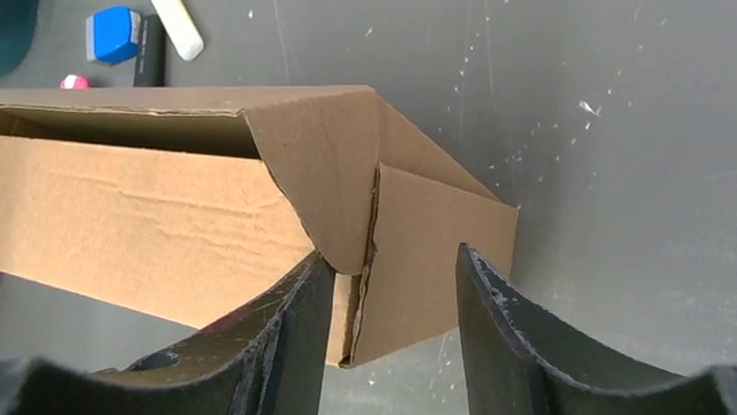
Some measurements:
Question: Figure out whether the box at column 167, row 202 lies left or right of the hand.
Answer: left

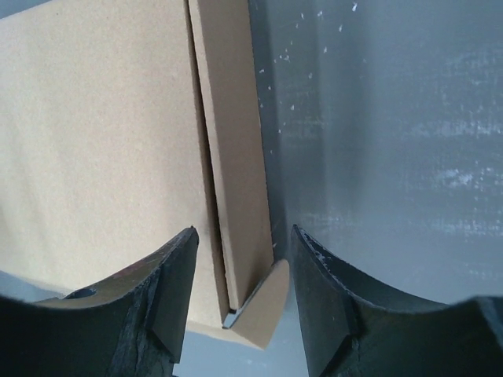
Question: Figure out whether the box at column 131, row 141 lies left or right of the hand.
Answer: left

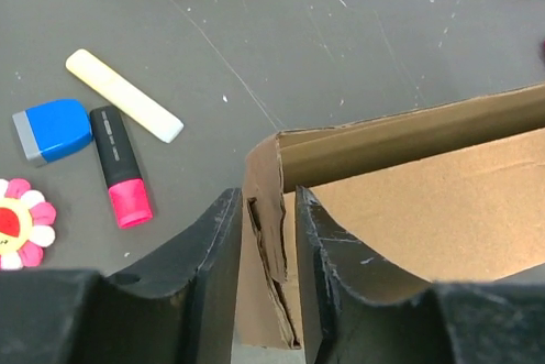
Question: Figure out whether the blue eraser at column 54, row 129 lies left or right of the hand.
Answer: left

